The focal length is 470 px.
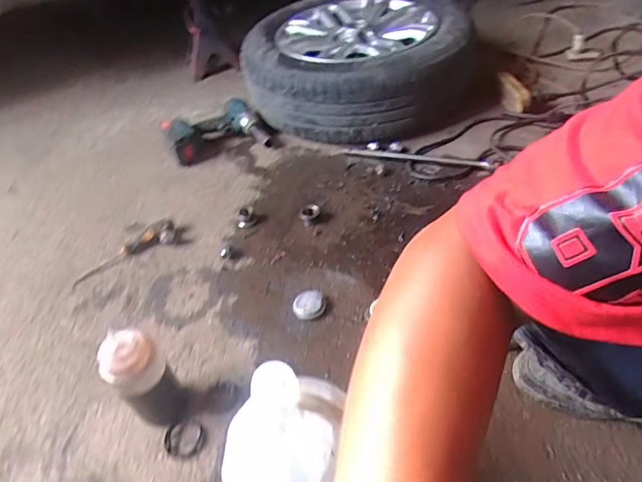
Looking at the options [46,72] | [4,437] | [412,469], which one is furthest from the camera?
[46,72]

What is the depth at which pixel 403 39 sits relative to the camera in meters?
1.154

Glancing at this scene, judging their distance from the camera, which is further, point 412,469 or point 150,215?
point 150,215

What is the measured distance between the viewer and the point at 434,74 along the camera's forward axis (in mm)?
1074

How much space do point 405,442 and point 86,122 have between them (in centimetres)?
135.3

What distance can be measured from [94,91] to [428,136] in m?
1.103

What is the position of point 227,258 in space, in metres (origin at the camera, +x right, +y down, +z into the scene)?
(-0.174, 0.032, 0.896)

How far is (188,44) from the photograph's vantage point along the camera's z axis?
4.821ft

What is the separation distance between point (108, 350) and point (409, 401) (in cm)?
46.8

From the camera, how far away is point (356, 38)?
1145 millimetres

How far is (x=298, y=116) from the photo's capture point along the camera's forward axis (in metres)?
1.097

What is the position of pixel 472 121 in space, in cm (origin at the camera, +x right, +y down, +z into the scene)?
(34.6, -27.3, 105.8)

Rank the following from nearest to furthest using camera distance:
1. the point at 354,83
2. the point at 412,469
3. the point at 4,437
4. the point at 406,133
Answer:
the point at 412,469, the point at 4,437, the point at 354,83, the point at 406,133

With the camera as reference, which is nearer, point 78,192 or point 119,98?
point 78,192

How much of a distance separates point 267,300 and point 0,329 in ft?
1.526

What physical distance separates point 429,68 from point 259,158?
0.439 metres

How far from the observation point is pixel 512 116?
3.465 ft

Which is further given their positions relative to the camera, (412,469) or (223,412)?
(223,412)

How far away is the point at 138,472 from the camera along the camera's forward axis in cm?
64.3

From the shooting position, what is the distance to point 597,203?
214 mm

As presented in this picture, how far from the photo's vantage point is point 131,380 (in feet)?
1.927

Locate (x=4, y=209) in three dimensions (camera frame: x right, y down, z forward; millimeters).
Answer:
(-707, -72, 1097)

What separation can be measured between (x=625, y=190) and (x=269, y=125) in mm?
1049
